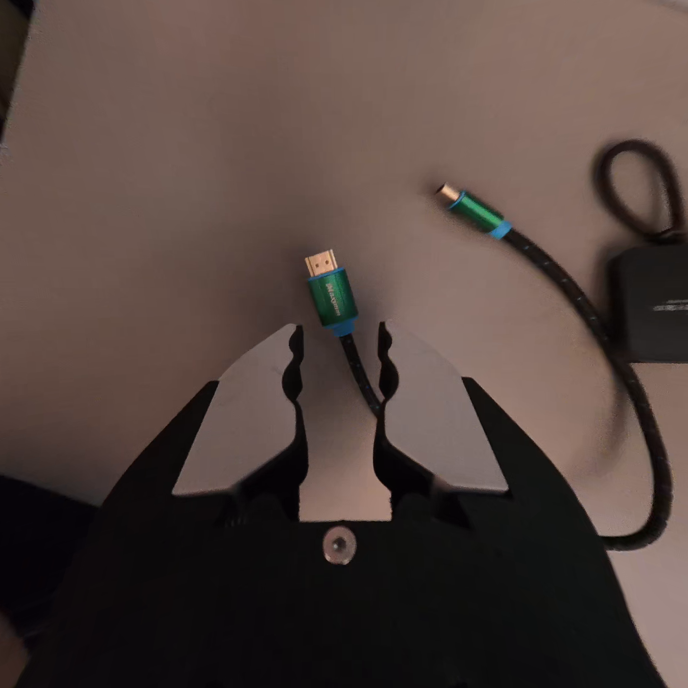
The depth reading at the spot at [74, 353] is 17.3 centimetres.
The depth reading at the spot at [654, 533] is 14.6 centimetres.
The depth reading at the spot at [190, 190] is 16.7 centimetres.
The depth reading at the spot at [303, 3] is 16.0 centimetres.
